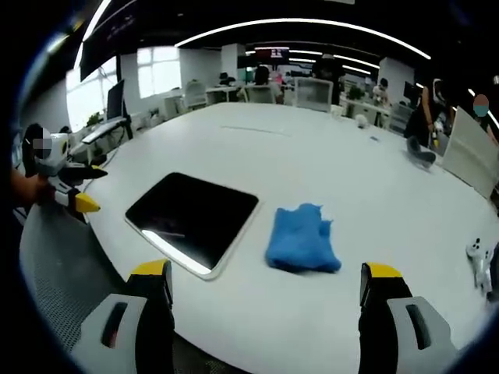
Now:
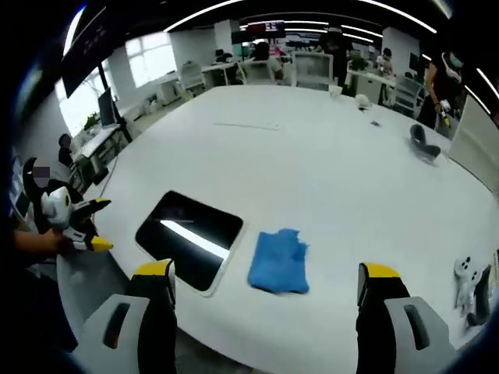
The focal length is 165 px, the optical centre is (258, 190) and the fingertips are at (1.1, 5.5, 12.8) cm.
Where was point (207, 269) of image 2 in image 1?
[215, 246]
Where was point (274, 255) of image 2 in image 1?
[296, 230]
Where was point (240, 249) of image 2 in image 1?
[254, 227]
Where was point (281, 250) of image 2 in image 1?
[304, 224]
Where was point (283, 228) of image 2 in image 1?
[304, 203]
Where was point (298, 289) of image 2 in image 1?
[327, 264]
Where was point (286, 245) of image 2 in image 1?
[309, 220]
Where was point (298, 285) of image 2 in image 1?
[327, 260]
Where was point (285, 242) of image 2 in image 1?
[308, 217]
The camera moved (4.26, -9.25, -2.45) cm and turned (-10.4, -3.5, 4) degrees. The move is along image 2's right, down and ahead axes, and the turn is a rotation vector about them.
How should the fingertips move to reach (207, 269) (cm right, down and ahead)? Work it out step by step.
Match in image 1: (215, 246)
Lens distortion: too large to triangulate
Depth by eye: about 24.5 cm
Right of the camera: about -8.6 cm
Down from the camera: about 13.3 cm
From the fingertips = (right, down, depth) - fingertips = (-8.6, 13.3, 24.5) - (1.1, 5.5, 12.8) = (-9.7, 7.8, 11.7) cm
Is that point where the fingertips would close? no
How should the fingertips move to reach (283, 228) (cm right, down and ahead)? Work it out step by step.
Match in image 1: (304, 203)
Lens distortion: small
With the camera's turn undone = (304, 203) rotated by (10.4, 3.5, -4) degrees = (315, 169)
Shift in y = 169 - 228 = -59 px
Pixels from centre = 169 - 190 = -21 px
Depth = (focal length * move down - pixels from centre * move ahead) / shift = (165 * (-9.25) - (-21) * (-2.45)) / (-59) = (-1526.25 - 51.45) / (-59) = -1577.7 / (-59) = 26.7 cm
Right of the camera: about 4.1 cm
Down from the camera: about 6.4 cm
From the fingertips = (right, down, depth) - fingertips = (4.1, 6.4, 26.7) - (1.1, 5.5, 12.8) = (3.0, 0.9, 13.9) cm
Is that point where the fingertips would close? no
